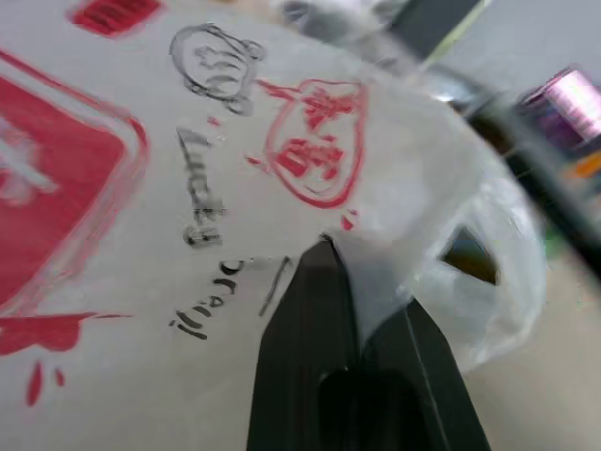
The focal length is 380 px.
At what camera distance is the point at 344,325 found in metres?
0.065

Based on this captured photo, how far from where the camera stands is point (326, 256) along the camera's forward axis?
8.1 centimetres

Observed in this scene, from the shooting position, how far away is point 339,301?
6.9 centimetres

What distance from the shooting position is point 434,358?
6.2 cm

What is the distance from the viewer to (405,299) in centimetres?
7.1

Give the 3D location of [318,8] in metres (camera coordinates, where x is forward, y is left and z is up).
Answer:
(0.449, -0.021, 0.259)

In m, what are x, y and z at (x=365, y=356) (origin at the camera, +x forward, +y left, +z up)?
(0.063, -0.011, -0.022)

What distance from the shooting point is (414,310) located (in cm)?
6.9

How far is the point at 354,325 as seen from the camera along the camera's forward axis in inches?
2.61

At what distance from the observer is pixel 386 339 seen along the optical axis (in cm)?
6.4

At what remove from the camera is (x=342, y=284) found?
2.87 inches
